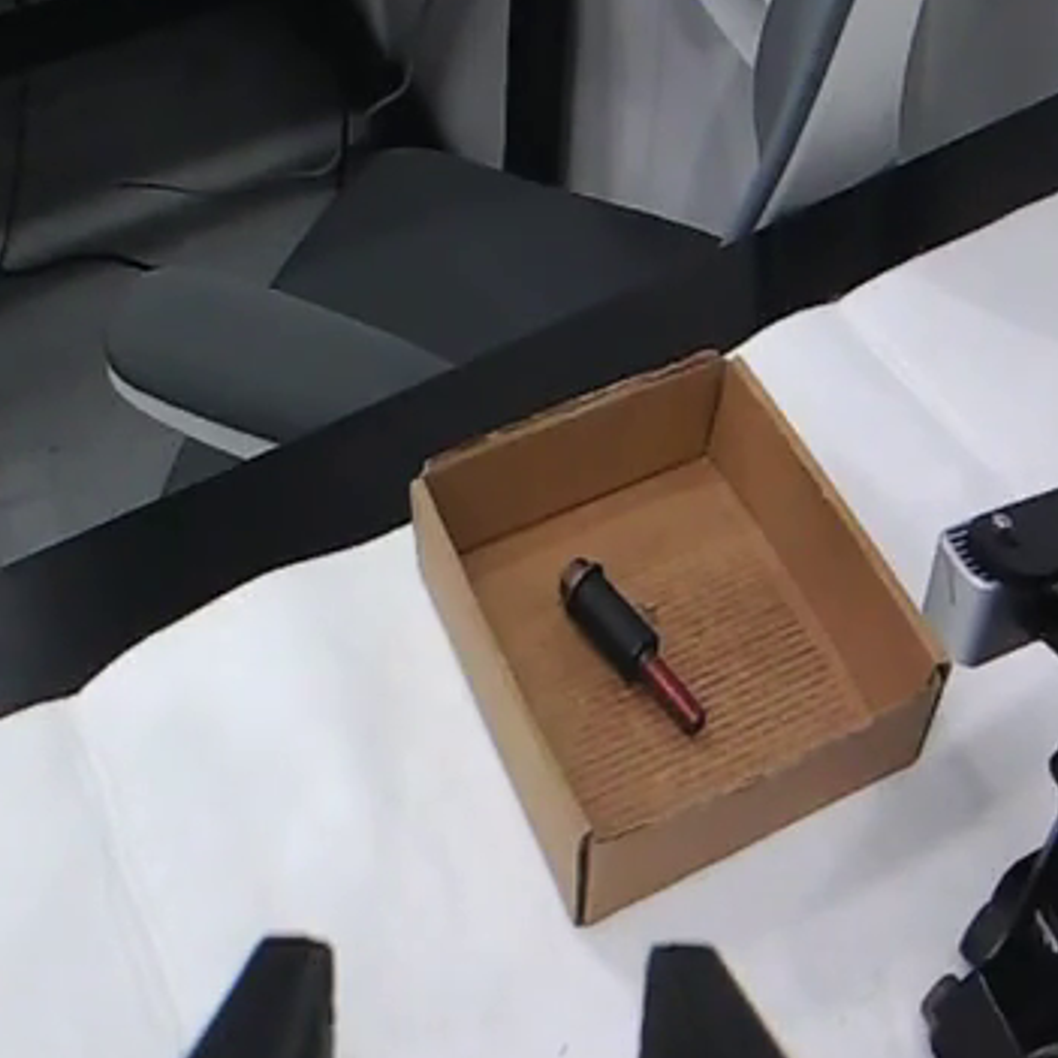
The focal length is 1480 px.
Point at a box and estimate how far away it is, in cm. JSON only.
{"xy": [670, 477], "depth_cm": 60.8}
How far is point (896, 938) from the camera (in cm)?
48.1
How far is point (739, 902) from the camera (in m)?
0.49
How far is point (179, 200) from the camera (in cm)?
188.2
